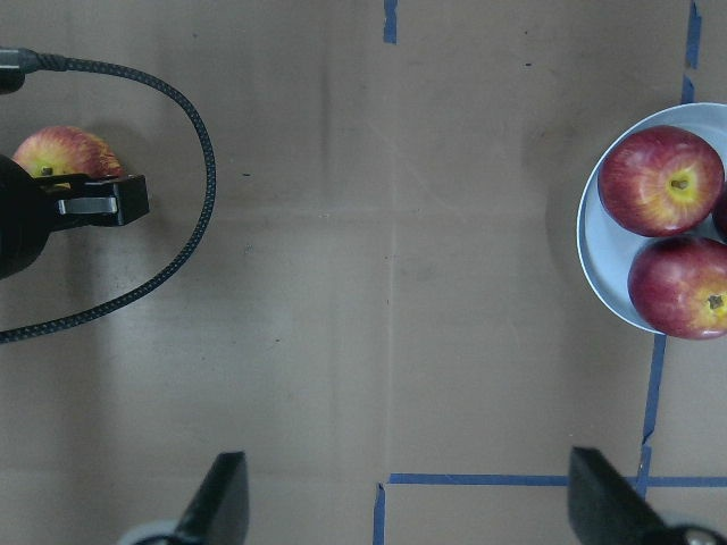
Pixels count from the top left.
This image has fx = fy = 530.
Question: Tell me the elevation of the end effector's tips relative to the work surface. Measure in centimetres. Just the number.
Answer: 28.4

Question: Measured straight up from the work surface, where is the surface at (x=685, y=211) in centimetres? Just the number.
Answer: 6.9

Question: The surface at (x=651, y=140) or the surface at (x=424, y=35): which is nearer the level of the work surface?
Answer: surface at (x=424, y=35)

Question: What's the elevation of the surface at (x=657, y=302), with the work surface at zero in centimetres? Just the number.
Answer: 5.2

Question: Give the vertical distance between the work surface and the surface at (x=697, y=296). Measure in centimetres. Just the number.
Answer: 6.6

